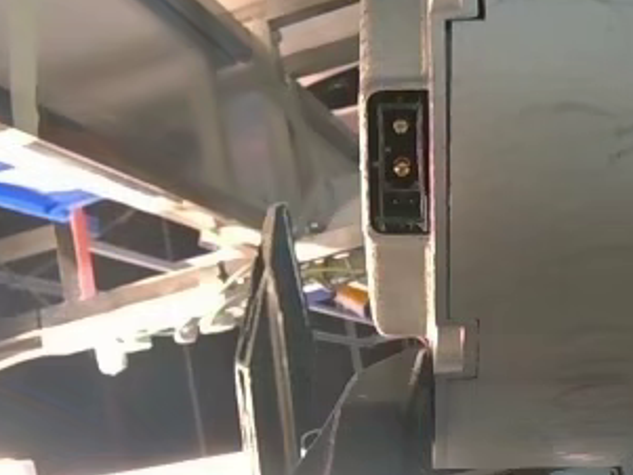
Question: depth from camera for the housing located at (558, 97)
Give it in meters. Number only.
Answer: 0.073

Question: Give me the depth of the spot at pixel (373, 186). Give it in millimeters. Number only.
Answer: 89

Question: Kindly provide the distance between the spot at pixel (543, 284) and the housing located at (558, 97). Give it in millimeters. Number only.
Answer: 18

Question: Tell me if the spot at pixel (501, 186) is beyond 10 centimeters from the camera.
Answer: No

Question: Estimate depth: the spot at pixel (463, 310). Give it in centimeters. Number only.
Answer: 8.0

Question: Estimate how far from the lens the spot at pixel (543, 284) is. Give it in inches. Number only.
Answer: 3.0

